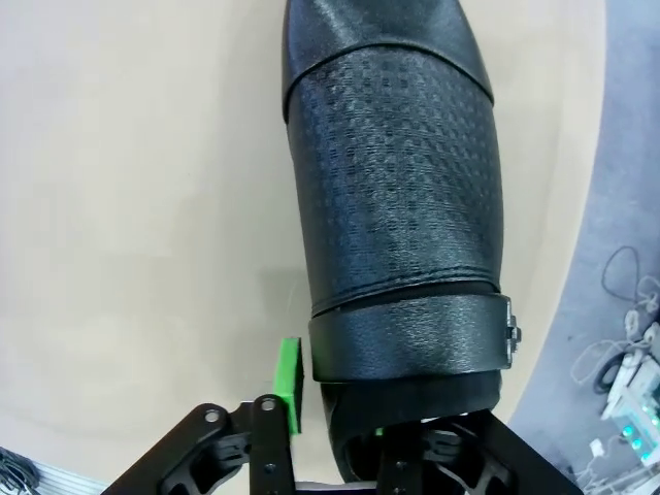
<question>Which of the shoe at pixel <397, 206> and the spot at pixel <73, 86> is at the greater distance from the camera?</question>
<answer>the spot at pixel <73, 86></answer>
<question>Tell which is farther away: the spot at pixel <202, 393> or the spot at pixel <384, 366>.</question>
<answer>the spot at pixel <202, 393></answer>
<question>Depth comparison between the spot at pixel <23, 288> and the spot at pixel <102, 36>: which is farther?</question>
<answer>the spot at pixel <23, 288></answer>
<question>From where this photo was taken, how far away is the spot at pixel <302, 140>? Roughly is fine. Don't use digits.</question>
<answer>twelve centimetres</answer>
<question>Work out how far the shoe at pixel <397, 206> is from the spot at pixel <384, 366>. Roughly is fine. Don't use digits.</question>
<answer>five centimetres</answer>
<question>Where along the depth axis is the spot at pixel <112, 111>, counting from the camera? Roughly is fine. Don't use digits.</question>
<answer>fifteen centimetres</answer>
